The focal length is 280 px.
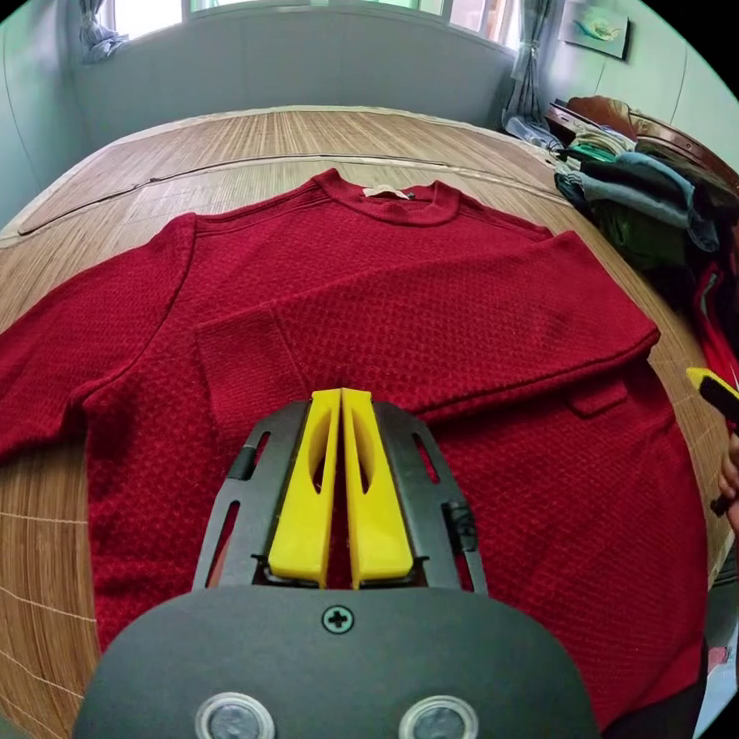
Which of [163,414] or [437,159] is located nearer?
[163,414]

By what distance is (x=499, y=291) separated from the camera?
26.1 centimetres

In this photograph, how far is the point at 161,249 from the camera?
233 mm

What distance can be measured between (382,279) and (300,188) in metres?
0.191

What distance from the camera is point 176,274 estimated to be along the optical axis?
212 mm

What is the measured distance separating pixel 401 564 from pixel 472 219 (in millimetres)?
408

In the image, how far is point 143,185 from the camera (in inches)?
14.02

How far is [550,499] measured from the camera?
163mm

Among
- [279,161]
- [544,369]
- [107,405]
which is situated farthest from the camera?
[279,161]

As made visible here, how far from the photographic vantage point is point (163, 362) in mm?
168

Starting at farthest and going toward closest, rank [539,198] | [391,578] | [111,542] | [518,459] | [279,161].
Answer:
[539,198]
[279,161]
[518,459]
[111,542]
[391,578]

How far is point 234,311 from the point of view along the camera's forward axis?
20.2 cm

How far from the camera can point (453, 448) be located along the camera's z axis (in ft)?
0.565

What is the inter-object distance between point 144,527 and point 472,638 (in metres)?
0.169

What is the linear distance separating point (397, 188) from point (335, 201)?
5.30 inches

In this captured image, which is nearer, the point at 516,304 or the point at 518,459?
the point at 518,459

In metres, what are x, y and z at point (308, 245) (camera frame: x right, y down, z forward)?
(-0.056, -0.120, 0.257)

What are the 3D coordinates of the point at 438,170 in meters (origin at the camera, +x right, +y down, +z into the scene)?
(0.139, -0.382, 0.471)

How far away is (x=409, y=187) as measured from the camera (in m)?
0.394

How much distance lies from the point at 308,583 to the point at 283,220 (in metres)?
0.317

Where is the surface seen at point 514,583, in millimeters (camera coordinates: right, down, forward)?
(93, 126, 130)

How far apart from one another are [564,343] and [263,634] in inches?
12.32

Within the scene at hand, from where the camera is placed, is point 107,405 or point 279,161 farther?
point 279,161
